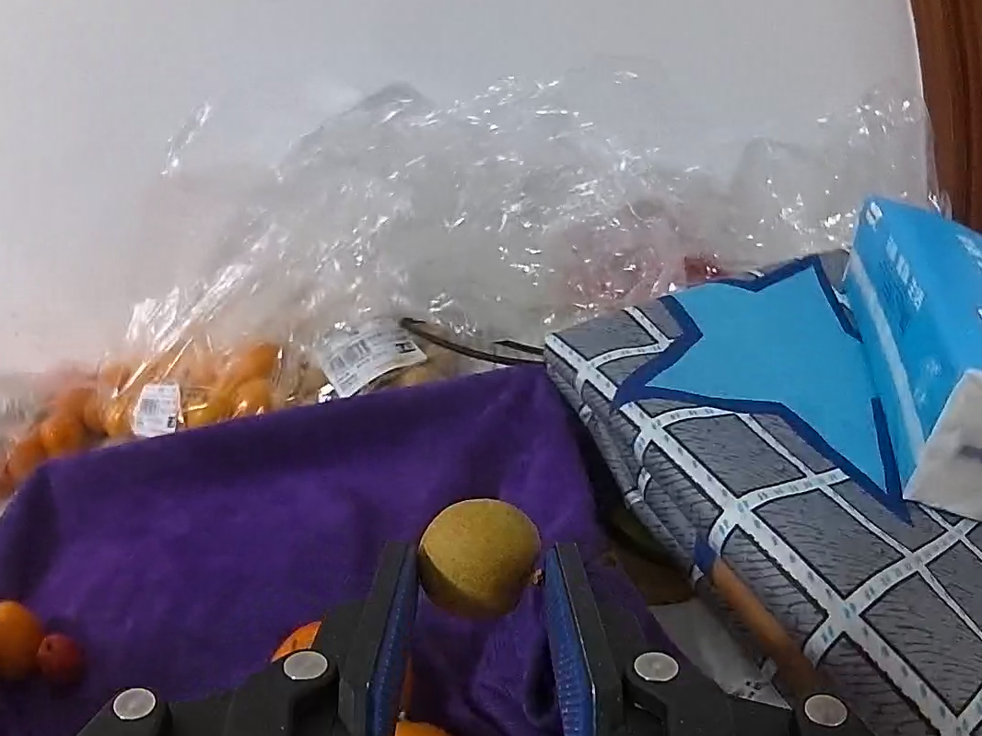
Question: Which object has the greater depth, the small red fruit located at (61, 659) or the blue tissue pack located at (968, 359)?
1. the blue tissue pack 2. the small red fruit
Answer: 2. the small red fruit

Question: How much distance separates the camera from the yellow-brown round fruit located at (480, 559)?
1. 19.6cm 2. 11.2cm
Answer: 2. 11.2cm

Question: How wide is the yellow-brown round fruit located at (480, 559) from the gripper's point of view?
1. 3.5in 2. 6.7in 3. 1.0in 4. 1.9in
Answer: 3. 1.0in

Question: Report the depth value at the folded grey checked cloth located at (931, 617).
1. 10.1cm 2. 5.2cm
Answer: 1. 10.1cm

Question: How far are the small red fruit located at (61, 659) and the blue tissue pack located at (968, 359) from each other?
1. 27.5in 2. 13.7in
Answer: 2. 13.7in

